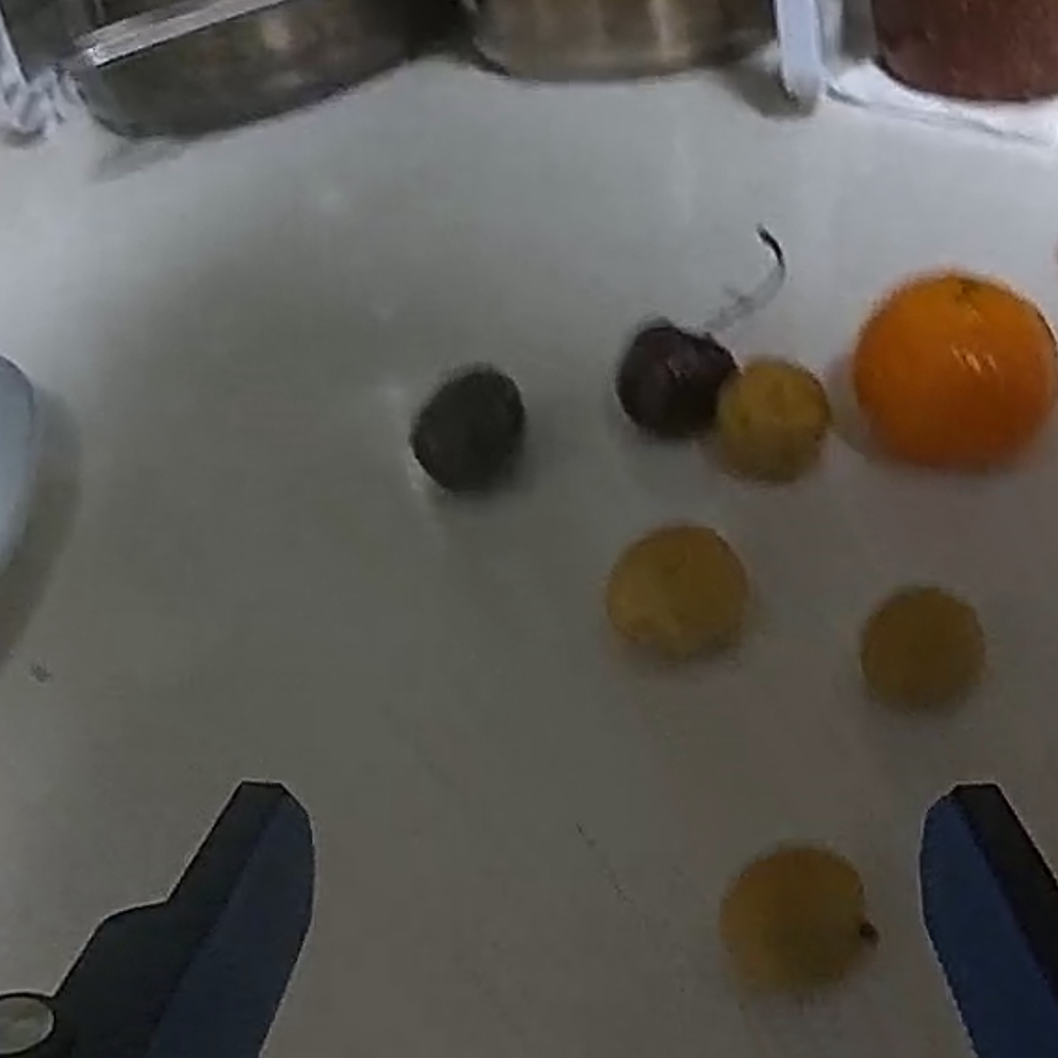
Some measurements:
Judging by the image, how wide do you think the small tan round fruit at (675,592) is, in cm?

2.8

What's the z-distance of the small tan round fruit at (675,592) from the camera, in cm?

22.0

